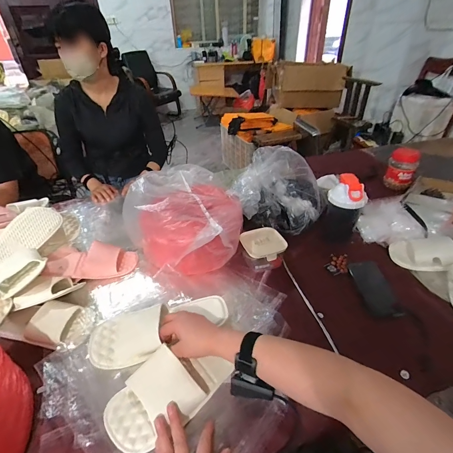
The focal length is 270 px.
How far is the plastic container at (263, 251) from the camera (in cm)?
74.0
